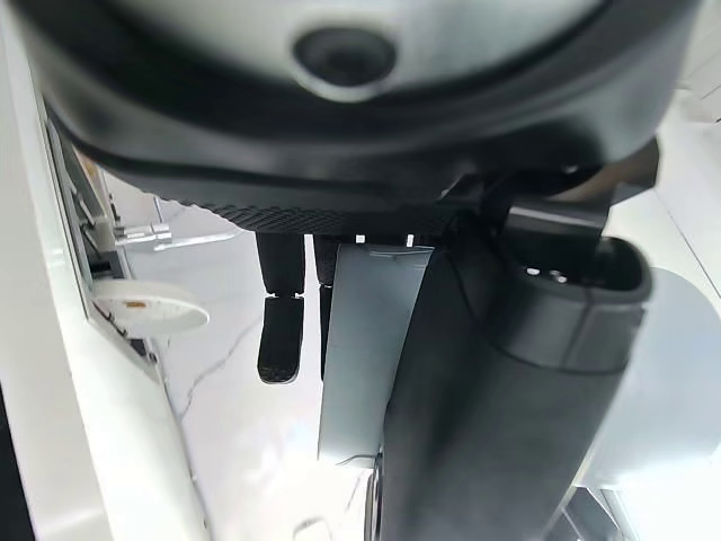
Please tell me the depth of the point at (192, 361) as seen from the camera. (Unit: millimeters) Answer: Roughly 749mm
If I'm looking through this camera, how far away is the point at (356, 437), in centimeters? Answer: Roughly 10.0cm
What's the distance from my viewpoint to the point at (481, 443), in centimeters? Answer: Roughly 6.6cm
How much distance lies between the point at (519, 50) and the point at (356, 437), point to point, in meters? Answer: Roughly 0.097m
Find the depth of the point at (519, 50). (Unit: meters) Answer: Roughly 0.044m
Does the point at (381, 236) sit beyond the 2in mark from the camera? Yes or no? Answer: Yes
